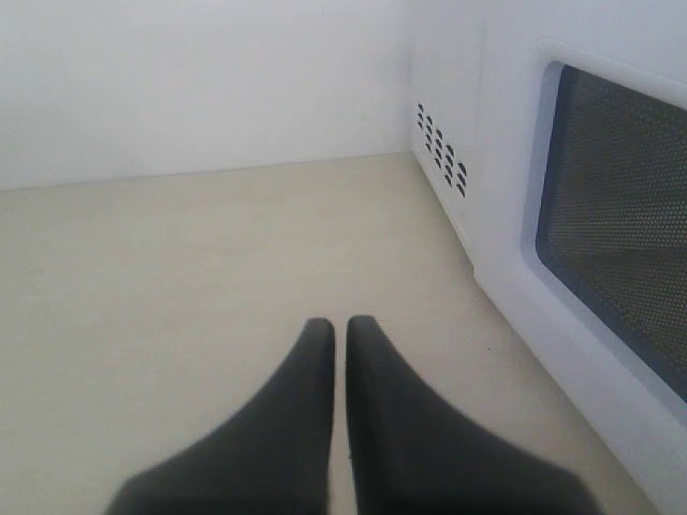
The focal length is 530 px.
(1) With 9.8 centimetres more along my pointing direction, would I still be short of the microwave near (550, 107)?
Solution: Yes
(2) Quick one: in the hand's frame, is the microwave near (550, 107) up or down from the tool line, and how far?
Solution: 3.3 centimetres up
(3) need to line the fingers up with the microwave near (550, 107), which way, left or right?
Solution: Right
